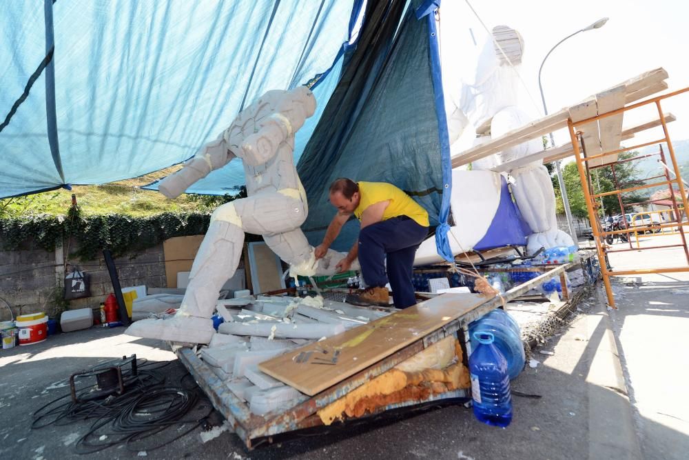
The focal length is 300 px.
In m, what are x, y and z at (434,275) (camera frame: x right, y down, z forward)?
(1.24, 0.63, 4.10)

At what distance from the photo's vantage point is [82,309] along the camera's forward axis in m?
5.63

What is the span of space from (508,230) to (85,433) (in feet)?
16.9

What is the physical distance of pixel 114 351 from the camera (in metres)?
3.58

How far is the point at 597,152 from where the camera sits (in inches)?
182

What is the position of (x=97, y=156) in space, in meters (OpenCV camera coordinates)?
(-2.99, -0.88, 3.60)

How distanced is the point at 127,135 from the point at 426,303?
355cm

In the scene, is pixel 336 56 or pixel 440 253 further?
pixel 336 56

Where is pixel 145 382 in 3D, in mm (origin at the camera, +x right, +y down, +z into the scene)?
(-1537, 1178, 2299)

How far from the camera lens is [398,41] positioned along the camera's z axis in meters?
2.54

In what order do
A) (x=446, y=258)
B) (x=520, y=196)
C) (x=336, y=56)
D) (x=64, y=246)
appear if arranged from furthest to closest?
(x=64, y=246)
(x=520, y=196)
(x=336, y=56)
(x=446, y=258)

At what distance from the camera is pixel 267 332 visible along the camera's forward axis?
1982 millimetres

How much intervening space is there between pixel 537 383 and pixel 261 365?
165cm

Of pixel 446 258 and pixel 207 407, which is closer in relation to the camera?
pixel 207 407

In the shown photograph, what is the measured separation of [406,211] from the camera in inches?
96.3

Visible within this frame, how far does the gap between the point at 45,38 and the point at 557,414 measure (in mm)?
3741

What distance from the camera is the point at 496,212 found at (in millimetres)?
4609

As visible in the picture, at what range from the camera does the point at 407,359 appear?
54.3 inches

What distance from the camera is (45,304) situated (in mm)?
5695

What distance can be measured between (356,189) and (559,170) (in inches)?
300

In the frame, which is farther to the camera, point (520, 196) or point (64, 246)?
point (64, 246)

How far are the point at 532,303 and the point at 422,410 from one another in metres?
2.50

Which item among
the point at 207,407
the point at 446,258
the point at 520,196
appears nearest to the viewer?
the point at 207,407
